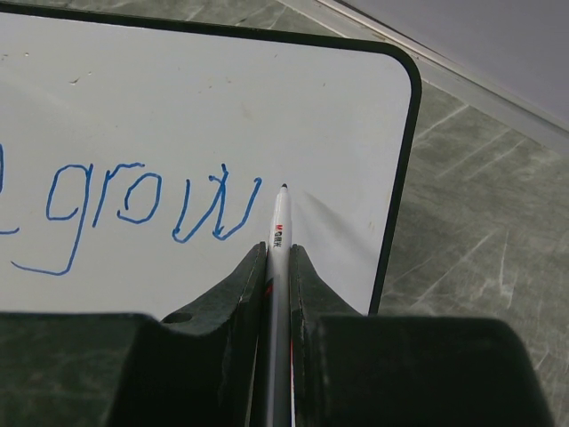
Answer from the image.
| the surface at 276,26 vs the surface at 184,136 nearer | the surface at 184,136 |
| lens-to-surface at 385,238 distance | 20.6 centimetres |
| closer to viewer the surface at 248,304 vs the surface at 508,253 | the surface at 248,304 |
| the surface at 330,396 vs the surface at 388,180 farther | the surface at 388,180 |
